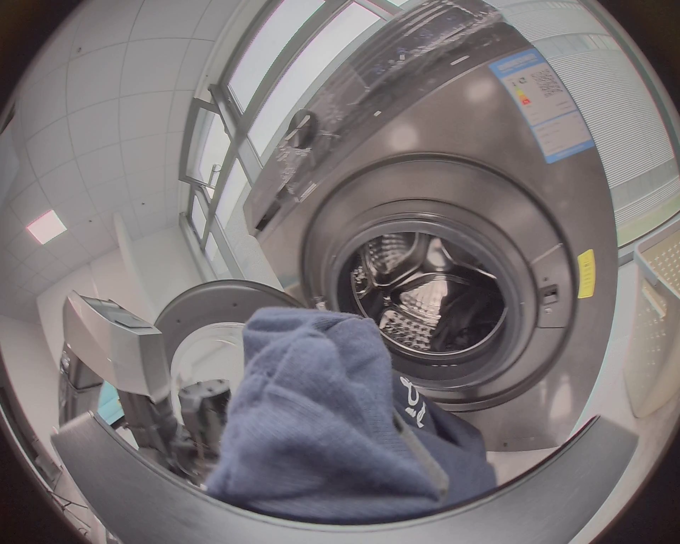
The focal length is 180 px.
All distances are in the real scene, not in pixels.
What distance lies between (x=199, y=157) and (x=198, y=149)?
15.3 centimetres

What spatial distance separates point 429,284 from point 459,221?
15.31 inches

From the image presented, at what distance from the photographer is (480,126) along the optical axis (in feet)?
0.38

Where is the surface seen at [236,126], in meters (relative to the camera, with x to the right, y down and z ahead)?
(-0.949, -1.334, 1.267)

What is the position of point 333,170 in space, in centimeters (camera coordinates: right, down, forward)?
(-0.9, -13.6, 23.0)

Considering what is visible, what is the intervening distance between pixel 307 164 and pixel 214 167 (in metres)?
2.35

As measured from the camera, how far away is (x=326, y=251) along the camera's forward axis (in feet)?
1.04

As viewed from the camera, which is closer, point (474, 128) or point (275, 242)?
point (474, 128)

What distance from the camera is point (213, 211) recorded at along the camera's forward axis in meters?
2.23

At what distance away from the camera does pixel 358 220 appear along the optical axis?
0.26 meters

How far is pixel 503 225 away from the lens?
149mm

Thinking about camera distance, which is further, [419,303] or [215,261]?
[215,261]

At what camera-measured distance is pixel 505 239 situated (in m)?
0.15

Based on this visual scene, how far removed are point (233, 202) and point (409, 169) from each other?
2306 millimetres

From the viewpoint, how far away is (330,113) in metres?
0.19

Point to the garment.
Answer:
(319, 426)

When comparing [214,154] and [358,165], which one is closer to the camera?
[358,165]

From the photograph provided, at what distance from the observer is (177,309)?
28.6 cm
